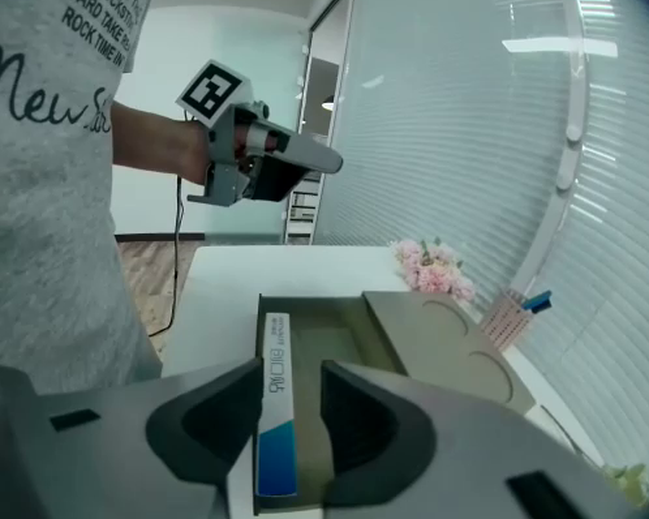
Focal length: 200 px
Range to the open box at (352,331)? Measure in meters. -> about 0.278 meters
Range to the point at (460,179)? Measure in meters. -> about 0.455 meters
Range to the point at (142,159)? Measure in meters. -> about 0.151 meters
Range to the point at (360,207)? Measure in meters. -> about 0.861 meters
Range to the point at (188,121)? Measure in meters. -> about 0.160 meters
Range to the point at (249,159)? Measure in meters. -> about 0.207 meters
